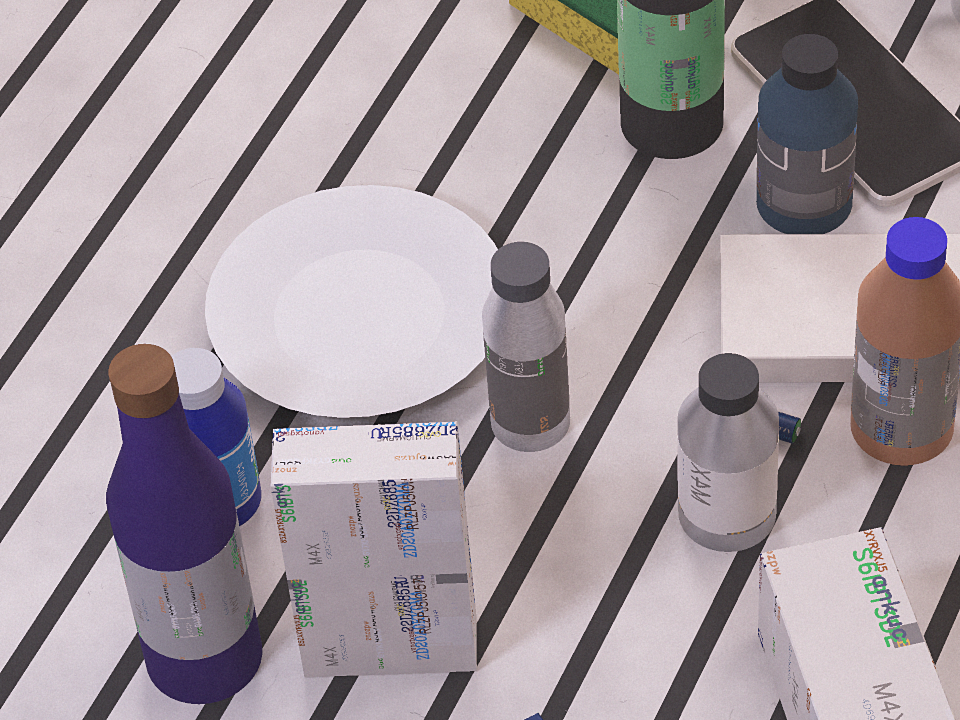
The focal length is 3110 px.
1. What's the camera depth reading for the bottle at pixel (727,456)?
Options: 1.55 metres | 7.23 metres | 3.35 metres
1.55 metres
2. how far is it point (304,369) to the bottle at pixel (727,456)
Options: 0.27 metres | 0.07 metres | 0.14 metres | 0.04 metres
0.27 metres
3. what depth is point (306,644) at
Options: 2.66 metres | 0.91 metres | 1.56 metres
1.56 metres
